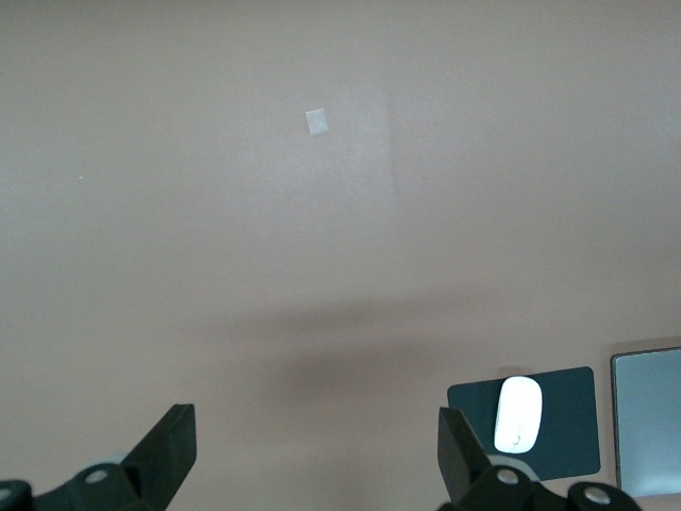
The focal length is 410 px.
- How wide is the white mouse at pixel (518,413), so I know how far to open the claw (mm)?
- roughly 59 mm
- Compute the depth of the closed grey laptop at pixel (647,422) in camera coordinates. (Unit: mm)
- Around 571 mm.
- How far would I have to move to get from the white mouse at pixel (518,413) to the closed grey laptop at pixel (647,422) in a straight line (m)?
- Looks like 0.186 m.
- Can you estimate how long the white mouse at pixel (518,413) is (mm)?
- Roughly 109 mm at its longest.
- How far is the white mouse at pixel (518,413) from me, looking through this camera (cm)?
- Maybe 56.0 cm.
